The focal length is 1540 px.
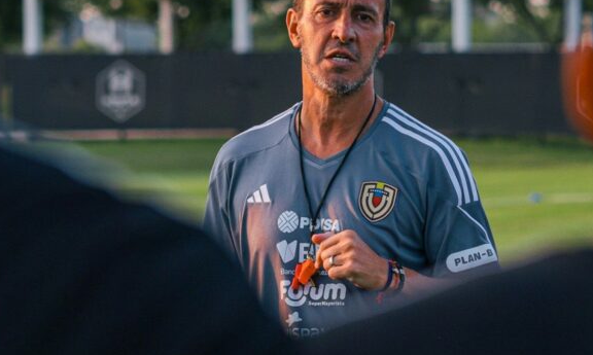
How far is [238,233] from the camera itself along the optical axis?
581cm

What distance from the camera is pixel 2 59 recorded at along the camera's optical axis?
32148 millimetres

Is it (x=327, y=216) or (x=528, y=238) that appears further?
(x=528, y=238)

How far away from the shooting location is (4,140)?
1.63 m

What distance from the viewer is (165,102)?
31.9 m

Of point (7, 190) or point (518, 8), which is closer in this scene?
point (7, 190)

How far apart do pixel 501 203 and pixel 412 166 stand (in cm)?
1346

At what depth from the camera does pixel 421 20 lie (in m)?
63.4

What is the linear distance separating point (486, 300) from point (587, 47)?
407mm

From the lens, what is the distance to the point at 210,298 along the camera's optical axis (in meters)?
1.56

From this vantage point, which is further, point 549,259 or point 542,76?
point 542,76

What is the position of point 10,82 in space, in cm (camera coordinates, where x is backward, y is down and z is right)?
(-3247, -199, -599)

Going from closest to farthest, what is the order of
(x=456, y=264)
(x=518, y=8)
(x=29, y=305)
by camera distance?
(x=29, y=305), (x=456, y=264), (x=518, y=8)

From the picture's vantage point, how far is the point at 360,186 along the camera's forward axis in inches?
225

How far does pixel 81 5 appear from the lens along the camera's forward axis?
62683 millimetres

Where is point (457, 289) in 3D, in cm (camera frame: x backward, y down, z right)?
(-159, 12, 17)

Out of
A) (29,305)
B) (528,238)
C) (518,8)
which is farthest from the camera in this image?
(518,8)

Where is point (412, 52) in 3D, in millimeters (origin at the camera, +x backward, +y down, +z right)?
(-29463, -2388, 2220)

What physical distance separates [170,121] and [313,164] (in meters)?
26.2

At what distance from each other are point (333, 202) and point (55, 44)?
73.6 m

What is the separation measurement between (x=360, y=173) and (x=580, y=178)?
17.5 meters

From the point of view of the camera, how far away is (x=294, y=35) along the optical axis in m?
6.31

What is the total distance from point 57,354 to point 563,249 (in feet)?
1.71
